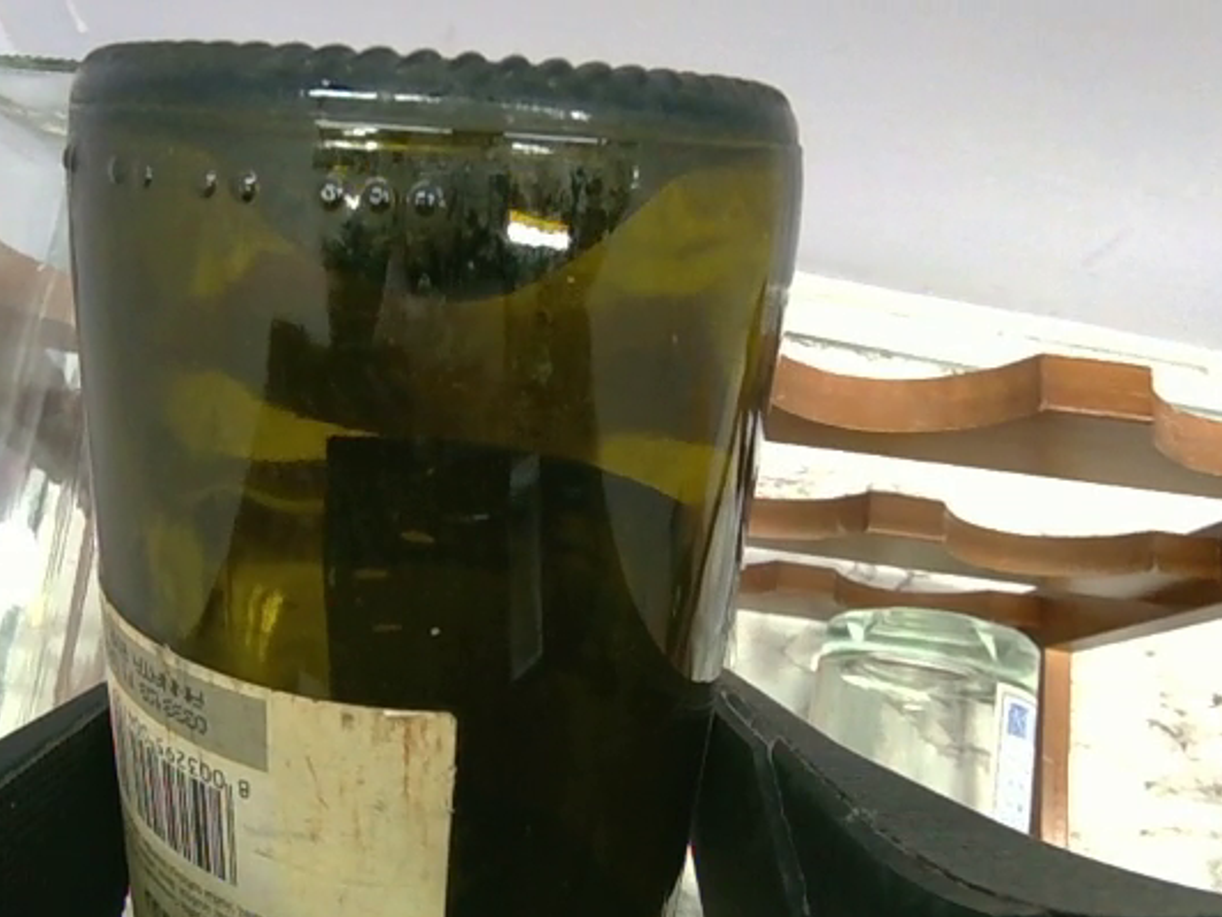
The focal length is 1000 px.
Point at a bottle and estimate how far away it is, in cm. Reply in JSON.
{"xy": [432, 265], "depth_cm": 7.4}
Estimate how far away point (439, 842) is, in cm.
9.3
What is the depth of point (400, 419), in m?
0.078
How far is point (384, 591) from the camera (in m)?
0.084
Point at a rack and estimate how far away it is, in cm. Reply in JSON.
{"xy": [1048, 414], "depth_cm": 23.0}
